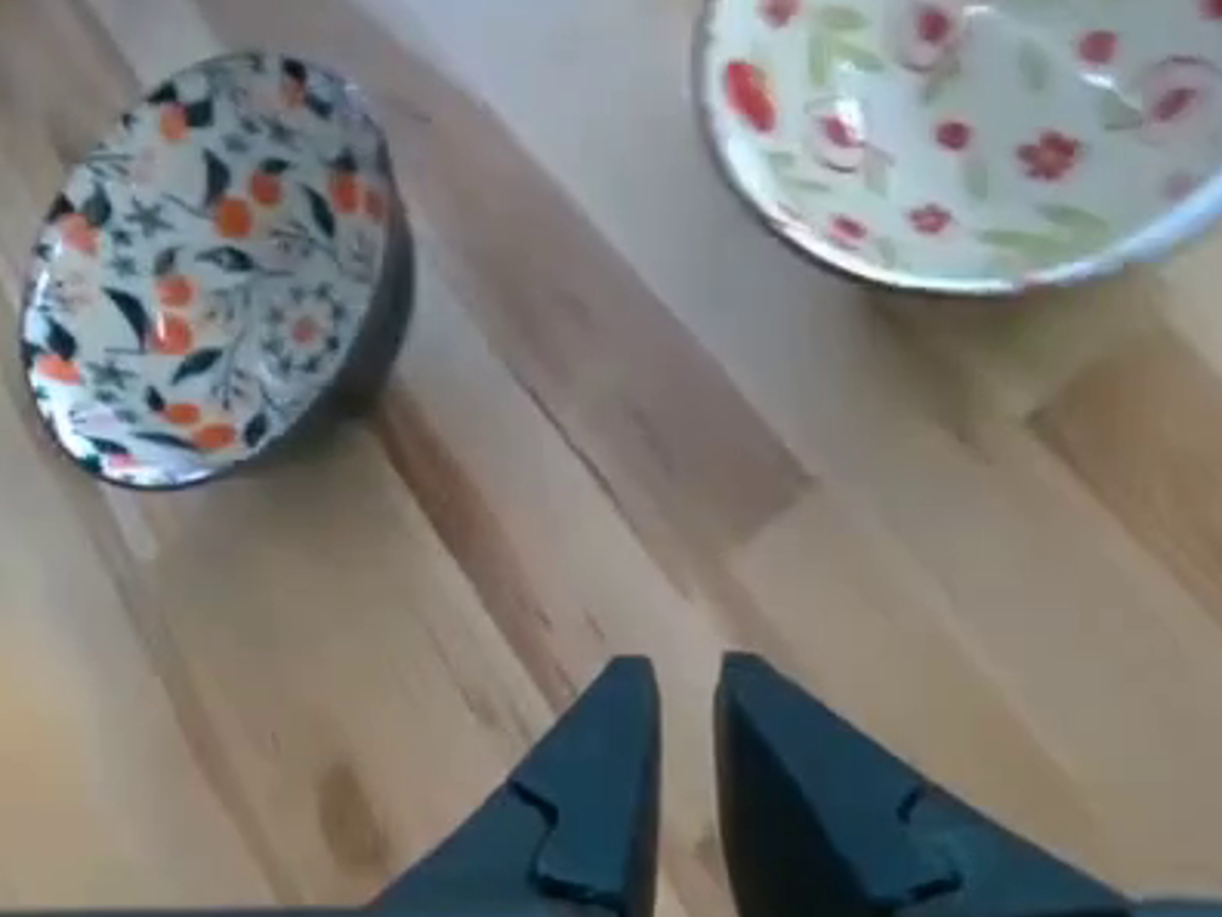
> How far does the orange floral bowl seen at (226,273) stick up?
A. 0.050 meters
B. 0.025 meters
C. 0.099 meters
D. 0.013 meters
A
